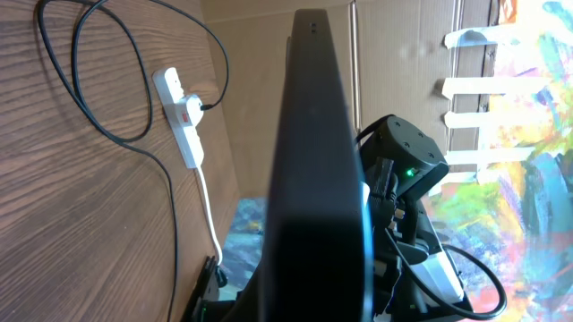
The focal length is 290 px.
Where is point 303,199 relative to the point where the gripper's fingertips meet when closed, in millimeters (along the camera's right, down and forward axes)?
(4, -27, -47)

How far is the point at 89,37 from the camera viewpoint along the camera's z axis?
36.2 cm

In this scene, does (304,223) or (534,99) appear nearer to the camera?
(304,223)

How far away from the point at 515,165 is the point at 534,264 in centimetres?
49.4

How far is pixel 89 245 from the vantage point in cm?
32.7

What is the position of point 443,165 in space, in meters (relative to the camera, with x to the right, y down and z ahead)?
(0.134, 0.002, 0.248)

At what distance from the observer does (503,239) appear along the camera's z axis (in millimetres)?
1157

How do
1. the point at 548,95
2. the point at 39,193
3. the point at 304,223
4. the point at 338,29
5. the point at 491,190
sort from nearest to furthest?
the point at 304,223, the point at 39,193, the point at 338,29, the point at 548,95, the point at 491,190

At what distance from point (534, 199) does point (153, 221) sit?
1.304 m

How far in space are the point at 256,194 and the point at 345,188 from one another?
3.446ft

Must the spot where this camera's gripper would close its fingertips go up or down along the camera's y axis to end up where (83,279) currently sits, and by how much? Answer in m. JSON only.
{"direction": "down", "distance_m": 0.094}

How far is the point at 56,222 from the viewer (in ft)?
0.945

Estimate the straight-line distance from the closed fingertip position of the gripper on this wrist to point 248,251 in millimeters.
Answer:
1164

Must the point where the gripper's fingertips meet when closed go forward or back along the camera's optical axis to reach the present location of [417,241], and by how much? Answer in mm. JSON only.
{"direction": "forward", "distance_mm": 196}

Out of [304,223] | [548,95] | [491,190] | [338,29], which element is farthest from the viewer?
[491,190]

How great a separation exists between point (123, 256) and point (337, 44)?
0.793 m

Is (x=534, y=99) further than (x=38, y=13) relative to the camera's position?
Yes

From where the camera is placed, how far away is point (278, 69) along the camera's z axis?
3.013ft

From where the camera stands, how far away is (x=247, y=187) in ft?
3.529

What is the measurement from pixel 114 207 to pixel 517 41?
3.714 feet

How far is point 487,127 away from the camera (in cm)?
97.9

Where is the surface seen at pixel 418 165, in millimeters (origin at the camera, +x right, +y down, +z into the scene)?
(103, 3, 227)

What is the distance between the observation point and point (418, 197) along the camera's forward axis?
270 millimetres

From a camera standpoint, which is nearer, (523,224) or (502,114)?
(502,114)

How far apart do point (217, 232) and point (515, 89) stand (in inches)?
40.29

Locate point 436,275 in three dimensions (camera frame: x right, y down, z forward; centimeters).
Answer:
(16.0, 12.2, 31.0)

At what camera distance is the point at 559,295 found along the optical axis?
1.250 meters
